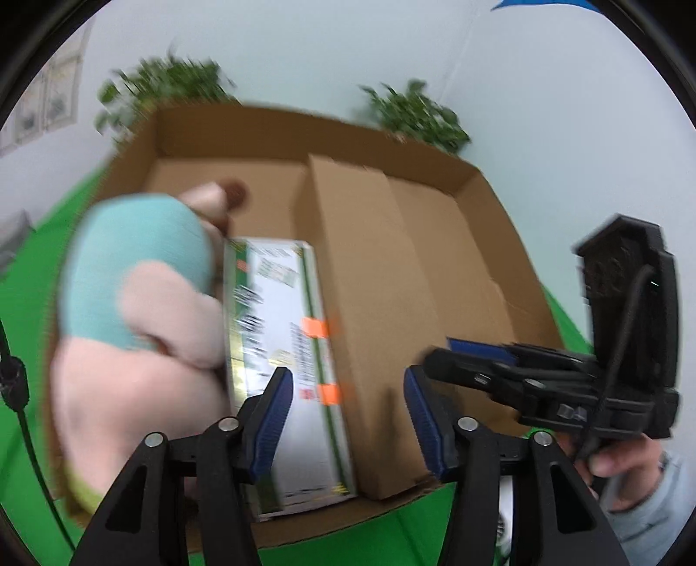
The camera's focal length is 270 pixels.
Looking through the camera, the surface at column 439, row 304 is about 28 centimetres away.
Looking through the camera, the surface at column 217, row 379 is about 13 centimetres away.
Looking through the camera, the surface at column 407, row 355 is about 16 centimetres away.
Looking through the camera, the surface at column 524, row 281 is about 30 centimetres away.
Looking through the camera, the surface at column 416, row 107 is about 81 centimetres away.
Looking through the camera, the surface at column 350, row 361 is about 15 centimetres away.
